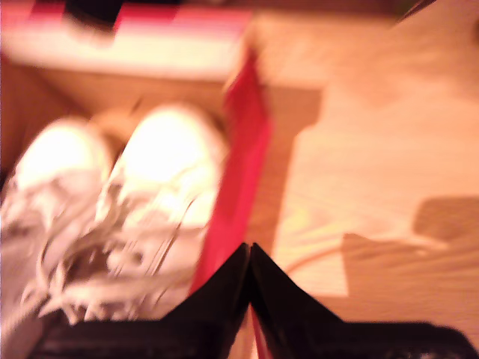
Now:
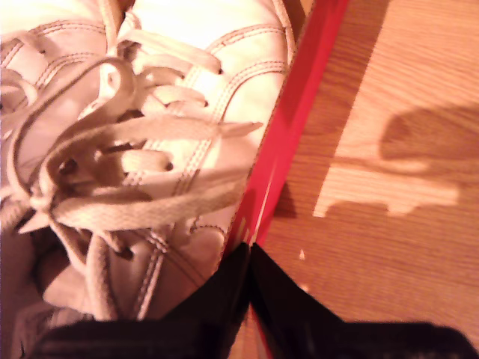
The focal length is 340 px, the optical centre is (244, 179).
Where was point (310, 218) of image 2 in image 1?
hidden
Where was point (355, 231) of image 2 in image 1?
hidden
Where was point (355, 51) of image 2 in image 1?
[282, 169]
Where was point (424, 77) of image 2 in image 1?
[331, 181]
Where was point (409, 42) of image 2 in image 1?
[317, 159]
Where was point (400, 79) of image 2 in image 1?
[314, 185]
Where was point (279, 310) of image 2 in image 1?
on the gripper
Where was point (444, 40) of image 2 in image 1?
[340, 156]
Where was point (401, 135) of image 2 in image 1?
[322, 224]
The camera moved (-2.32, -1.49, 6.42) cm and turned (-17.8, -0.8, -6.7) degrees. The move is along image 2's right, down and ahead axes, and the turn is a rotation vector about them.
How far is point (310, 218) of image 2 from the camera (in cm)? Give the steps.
In image 1: hidden, so can't triangulate
Depth ≈ 18.8 cm
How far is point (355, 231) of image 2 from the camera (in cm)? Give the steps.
In image 1: hidden, so can't triangulate
Depth ≈ 18.3 cm
